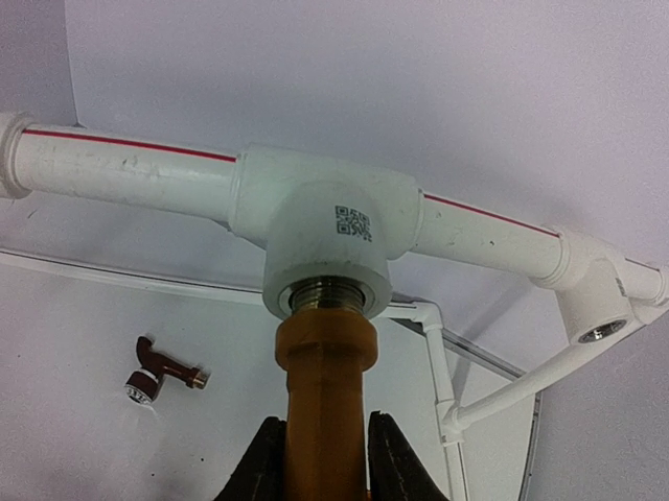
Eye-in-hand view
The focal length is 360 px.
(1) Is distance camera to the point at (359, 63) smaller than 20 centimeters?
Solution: Nope
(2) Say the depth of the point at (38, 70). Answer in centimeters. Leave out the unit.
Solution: 49.0
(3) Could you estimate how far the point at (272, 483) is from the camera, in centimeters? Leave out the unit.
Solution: 6.2
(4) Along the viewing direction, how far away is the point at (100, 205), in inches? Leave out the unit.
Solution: 21.5
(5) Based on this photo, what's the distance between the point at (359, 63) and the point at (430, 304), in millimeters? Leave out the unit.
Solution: 391
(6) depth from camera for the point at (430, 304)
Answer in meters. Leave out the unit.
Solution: 0.580
